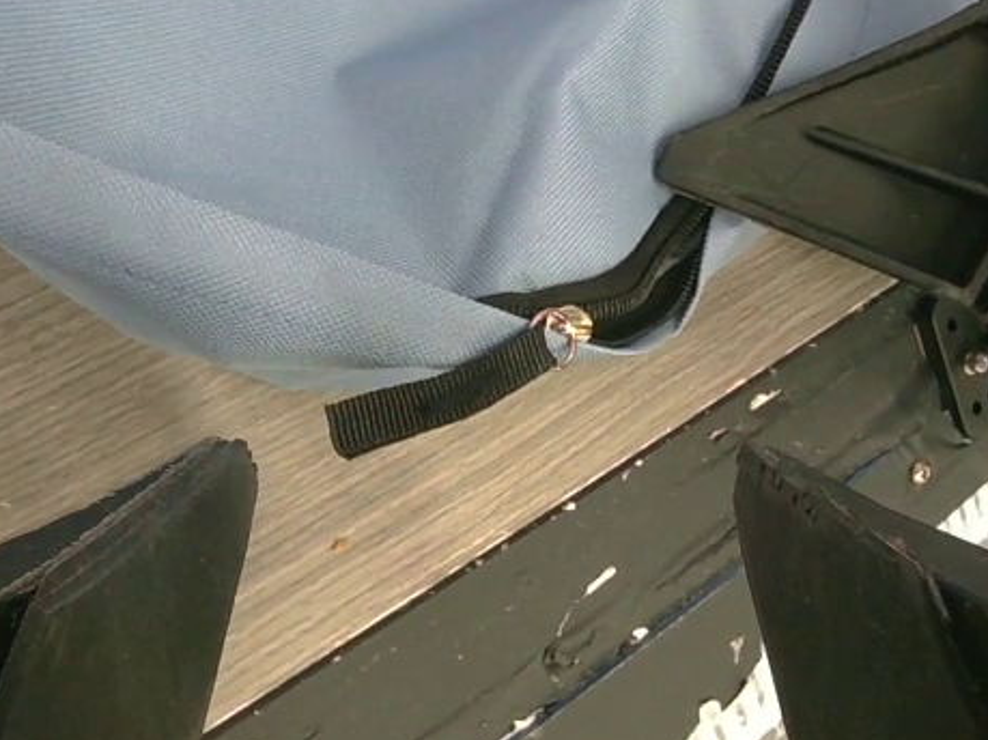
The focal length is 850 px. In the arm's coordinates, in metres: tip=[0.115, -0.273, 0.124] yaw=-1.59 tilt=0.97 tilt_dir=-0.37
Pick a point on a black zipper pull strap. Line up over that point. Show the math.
Black zipper pull strap: pixel (373, 420)
Spot straight below the gripper: (327, 424)
Offset right in the image ≈ -0.013 m (measured in the arm's xy plane; from this camera angle, the point appears right of the landing spot)
Offset up in the image ≈ 0.007 m
Image right, in the arm's axes = (cos(yaw), sin(yaw)) = (cos(-1.59), sin(-1.59)) = (-0.019, -1.000)
Image up, in the arm's axes = (-sin(yaw), cos(yaw)) = (1.000, -0.019)
Move = offset right · image right + offset up · image up = -0.013 · (-0.019, -1.000) + 0.007 · (1.000, -0.019) = (0.007, 0.013) m
Goal = tip + move = (0.115, -0.273) + (0.007, 0.013) = (0.122, -0.260) m
Length of the move = √(0.007² + 0.013²) = 0.015 m
Lined up before moving (within 0.02 m)? 0.015 < 0.02, so yes
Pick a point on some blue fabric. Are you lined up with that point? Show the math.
Blue fabric: pixel (287, 97)
Spot straight below the gripper: (327, 424)
Offset right in the image ≈ -0.021 m
Offset up in the image ≈ 0.083 m
Image right, in the arm's axes = (cos(yaw), sin(yaw)) = (cos(-1.59), sin(-1.59)) = (-0.019, -1.000)
Image up, in the arm's axes = (-sin(yaw), cos(yaw)) = (1.000, -0.019)
Move = offset right · image right + offset up · image up = -0.021 · (-0.019, -1.000) + 0.083 · (1.000, -0.019) = (0.083, 0.019) m
Goal = tip + move = (0.115, -0.273) + (0.083, 0.019) = (0.198, -0.254) m
Length of the move = √(0.083² + 0.019²) = 0.085 m
Lined up (within 0.02 m)? 0.085 ≥ 0.02, so no
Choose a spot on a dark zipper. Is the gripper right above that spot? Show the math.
Dark zipper: pixel (608, 310)
Spot straight below the gripper: (327, 424)
Offset right in the image ≈ 0.037 m
Offset up in the image ≈ 0.030 m
Image right, in the arm's axes = (cos(yaw), sin(yaw)) = (cos(-1.59), sin(-1.59)) = (-0.019, -1.000)
Image up, in the arm's axes = (-sin(yaw), cos(yaw)) = (1.000, -0.019)
Move = offset right · image right + offset up · image up = 0.037 · (-0.019, -1.000) + 0.030 · (1.000, -0.019) = (0.029, -0.038) m
Goal = tip + move = (0.115, -0.273) + (0.029, -0.038) = (0.144, -0.311) m
Length of the move = √(0.029² + (-0.038)²) = 0.048 m
Lined up (within 0.02 m)? 0.048 ≥ 0.02, so no
